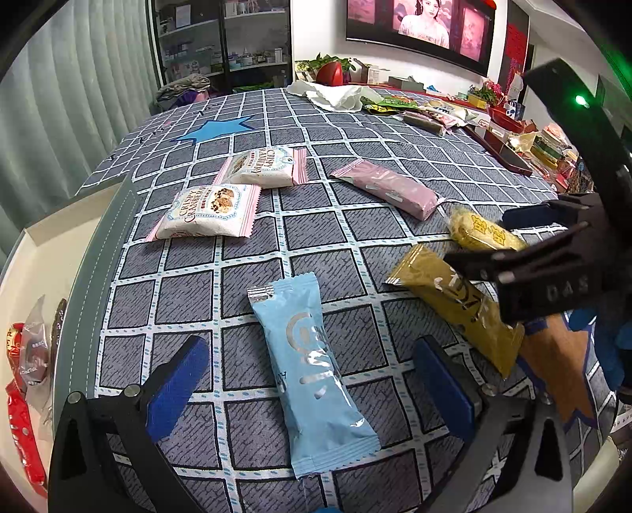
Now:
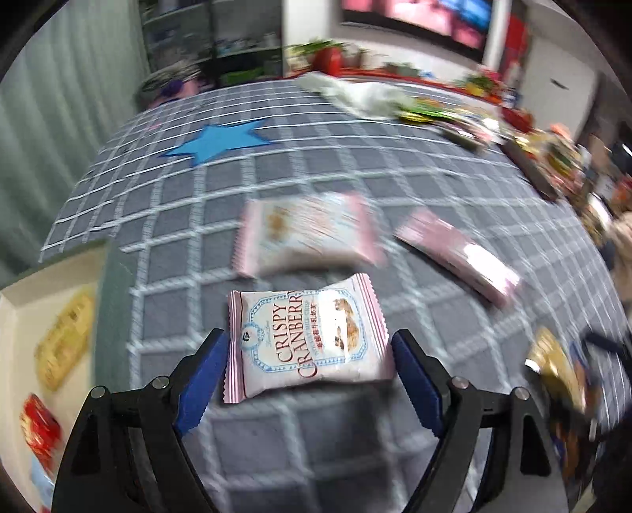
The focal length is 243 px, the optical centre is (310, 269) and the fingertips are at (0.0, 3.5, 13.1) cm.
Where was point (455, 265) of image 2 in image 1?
[374, 187]
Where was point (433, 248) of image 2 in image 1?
[357, 178]
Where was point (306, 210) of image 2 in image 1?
[258, 155]
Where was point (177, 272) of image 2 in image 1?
[170, 201]
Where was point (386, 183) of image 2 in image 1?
[336, 147]
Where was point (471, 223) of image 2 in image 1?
[407, 170]
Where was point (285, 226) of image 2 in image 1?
[242, 163]
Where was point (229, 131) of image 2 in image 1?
[224, 123]
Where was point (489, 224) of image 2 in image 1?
[428, 172]
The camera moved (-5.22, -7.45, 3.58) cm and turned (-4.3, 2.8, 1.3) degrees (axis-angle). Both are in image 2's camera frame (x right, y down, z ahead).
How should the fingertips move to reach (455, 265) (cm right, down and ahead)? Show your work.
Match in image 1: (374, 187)
Lens distortion: significant, but it mostly cancels in the depth
With the camera's turn undone = (374, 187) rotated by (4.3, -2.8, -1.3) degrees = (361, 166)
Parallax in y = 166 - 265 = -99 px
Pixels from centre = 166 - 269 = -103 px
Depth = (focal length * move down - pixels from centre * move ahead) / parallax = (243 * (-7.45) - (-103) * 3.58) / (-99) = (-1810.35 - (-368.74)) / (-99) = -1441.61 / (-99) = 14.6 cm
Right of the camera: about 10.0 cm
Down from the camera: about -0.3 cm
Offset = (right, down, depth) - fingertips = (10.0, -0.3, 14.6) - (0.0, 3.5, 13.1) = (10.0, -3.8, 1.5) cm
Between the fingers? no
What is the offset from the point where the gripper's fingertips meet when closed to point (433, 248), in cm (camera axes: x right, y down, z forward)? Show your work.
Match in image 1: (357, 178)
Lens distortion: small
With the camera's turn undone = (357, 178) rotated by (4.3, -2.8, -1.3) degrees = (344, 156)
Parallax in y = 156 - 248 = -92 px
Pixels from centre = 156 - 269 = -113 px
Depth = (focal length * move down - pixels from centre * move ahead) / parallax = (243 * (-7.45) - (-113) * 3.58) / (-92) = (-1810.35 - (-404.54)) / (-92) = -1405.81 / (-92) = 15.3 cm
Right of the camera: about 8.6 cm
Down from the camera: about -1.4 cm
Offset = (right, down, depth) - fingertips = (8.6, -1.4, 15.3) - (0.0, 3.5, 13.1) = (8.6, -4.9, 2.2) cm
Between the fingers? no
